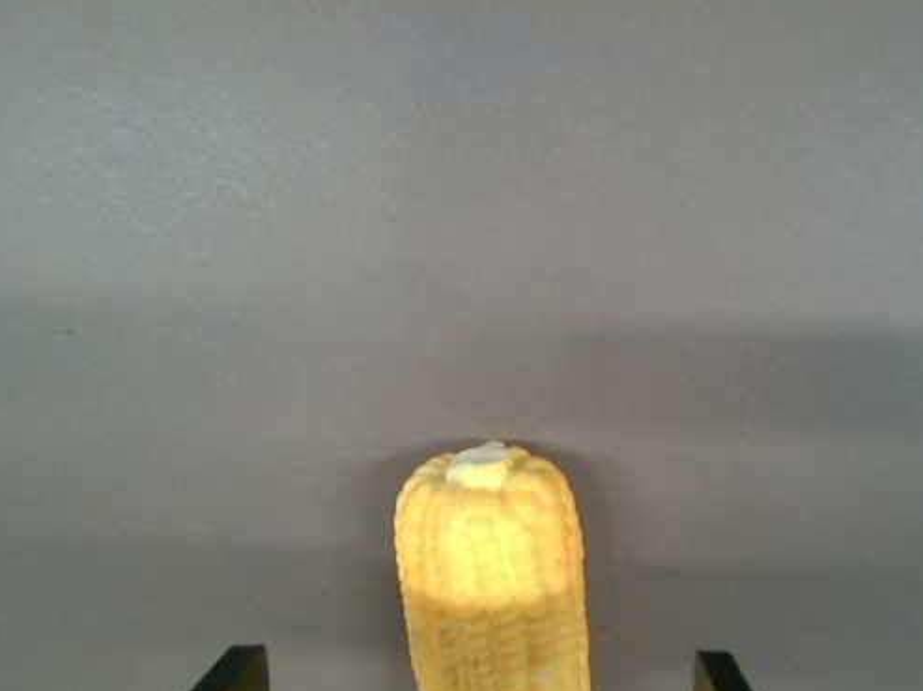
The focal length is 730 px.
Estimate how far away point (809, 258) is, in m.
0.200
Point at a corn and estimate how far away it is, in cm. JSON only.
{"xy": [486, 523], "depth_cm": 17.7}
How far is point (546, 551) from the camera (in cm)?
18.1
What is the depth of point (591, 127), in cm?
19.4
